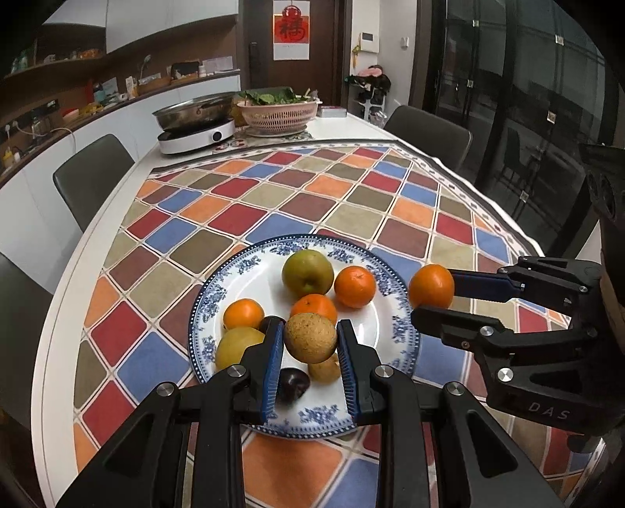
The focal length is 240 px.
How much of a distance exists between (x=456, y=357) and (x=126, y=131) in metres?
1.915

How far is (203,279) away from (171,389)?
0.673ft

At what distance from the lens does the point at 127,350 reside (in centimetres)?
18.4

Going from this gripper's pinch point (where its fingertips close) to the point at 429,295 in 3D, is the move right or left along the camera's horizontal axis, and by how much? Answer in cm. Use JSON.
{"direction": "right", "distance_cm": 6.8}

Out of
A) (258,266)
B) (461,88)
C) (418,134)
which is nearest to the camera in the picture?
(258,266)

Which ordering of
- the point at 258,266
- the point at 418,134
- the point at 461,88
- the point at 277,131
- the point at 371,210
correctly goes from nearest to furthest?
the point at 258,266 → the point at 371,210 → the point at 277,131 → the point at 418,134 → the point at 461,88

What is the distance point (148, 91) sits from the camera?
1110mm

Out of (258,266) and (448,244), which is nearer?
(258,266)

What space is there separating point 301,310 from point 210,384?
0.411ft

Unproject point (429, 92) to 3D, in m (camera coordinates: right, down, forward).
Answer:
(0.898, -1.299, 1.285)

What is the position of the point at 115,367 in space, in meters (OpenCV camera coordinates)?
(-0.199, 0.104, 0.168)

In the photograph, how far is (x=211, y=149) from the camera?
1.888 ft

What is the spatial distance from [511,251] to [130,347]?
1.798 feet

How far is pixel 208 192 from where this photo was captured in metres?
0.390

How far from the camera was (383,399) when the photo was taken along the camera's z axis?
0.068 meters

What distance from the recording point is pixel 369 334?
0.677ft

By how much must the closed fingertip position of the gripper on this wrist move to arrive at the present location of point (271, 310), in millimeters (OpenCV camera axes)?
(-37, 8, 93)

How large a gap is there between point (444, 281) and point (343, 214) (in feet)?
0.761

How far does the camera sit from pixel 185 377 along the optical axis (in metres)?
0.175

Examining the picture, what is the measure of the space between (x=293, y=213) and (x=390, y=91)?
2008mm

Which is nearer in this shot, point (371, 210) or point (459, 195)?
point (371, 210)

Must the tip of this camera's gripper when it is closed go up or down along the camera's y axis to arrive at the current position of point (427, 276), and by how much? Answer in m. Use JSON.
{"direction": "up", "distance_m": 0.029}

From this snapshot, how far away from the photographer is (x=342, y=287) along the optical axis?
21.3 cm

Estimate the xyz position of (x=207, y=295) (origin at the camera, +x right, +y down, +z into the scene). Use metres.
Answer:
(-0.102, 0.029, 0.223)

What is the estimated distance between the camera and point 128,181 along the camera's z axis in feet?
1.557

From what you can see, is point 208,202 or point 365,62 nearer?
point 208,202

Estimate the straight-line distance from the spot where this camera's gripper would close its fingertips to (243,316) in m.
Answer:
0.081
